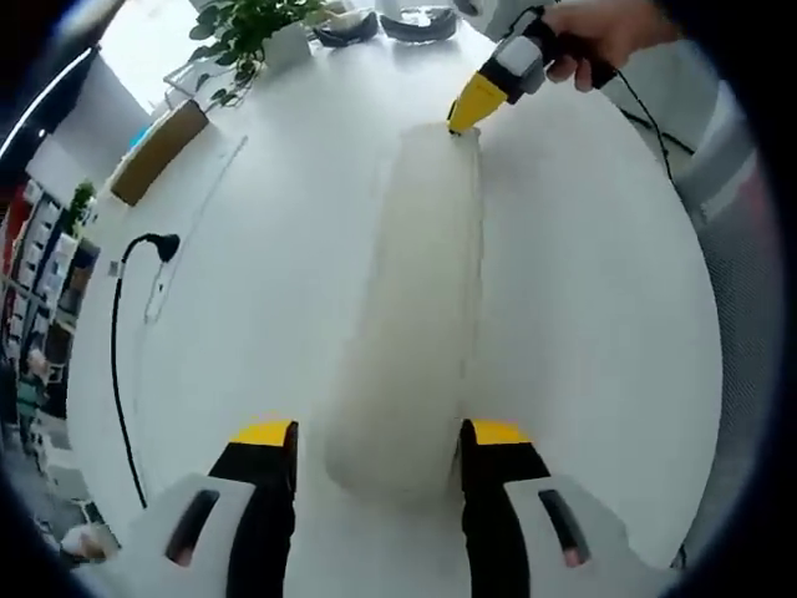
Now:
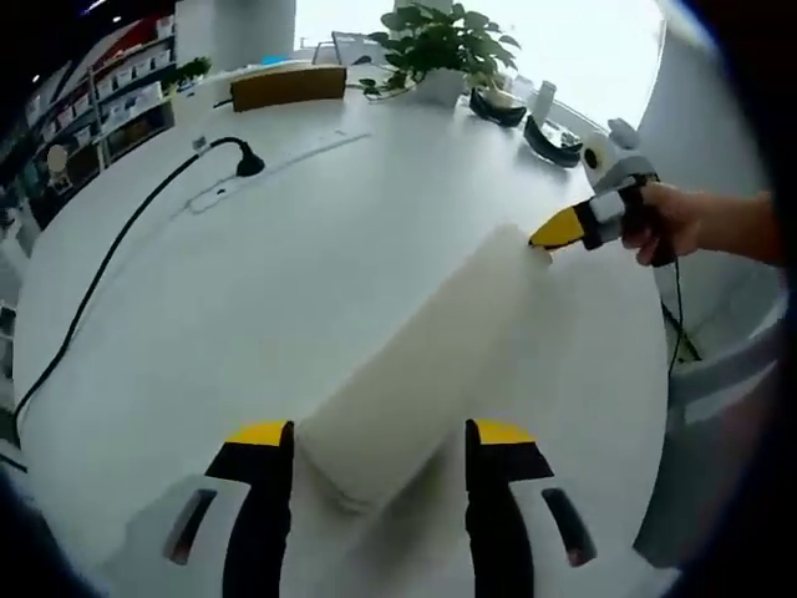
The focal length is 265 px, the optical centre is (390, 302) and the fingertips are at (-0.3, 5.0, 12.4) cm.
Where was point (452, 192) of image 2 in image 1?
[353, 131]
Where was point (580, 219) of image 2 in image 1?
[495, 82]
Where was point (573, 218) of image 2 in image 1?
[486, 84]
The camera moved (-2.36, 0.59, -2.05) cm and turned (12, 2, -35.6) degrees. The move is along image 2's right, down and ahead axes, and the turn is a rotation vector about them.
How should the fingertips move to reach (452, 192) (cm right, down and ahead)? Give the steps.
Match in image 1: (353, 131)
Lens distortion: too large to triangulate
Estimated depth ≈ 28.9 cm
Right of the camera ≈ 7.4 cm
Down from the camera ≈ -13.0 cm
Offset = (right, down, depth) − fingertips = (7.4, -13.0, 28.9) − (-0.3, 5.0, 12.4) = (7.7, -18.0, 16.5) cm
If I closed now, would that point be between the fingertips? no
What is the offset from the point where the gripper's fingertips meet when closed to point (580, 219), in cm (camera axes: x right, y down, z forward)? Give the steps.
Match in image 1: (495, 82)
Lens distortion: too large to triangulate
Estimated depth ≈ 16.9 cm
Right of the camera ≈ 15.8 cm
Down from the camera ≈ -6.8 cm
Offset = (right, down, depth) − fingertips = (15.8, -6.8, 16.9) − (-0.3, 5.0, 12.4) = (16.1, -11.8, 4.5) cm
If I closed now, would that point be between the fingertips? no
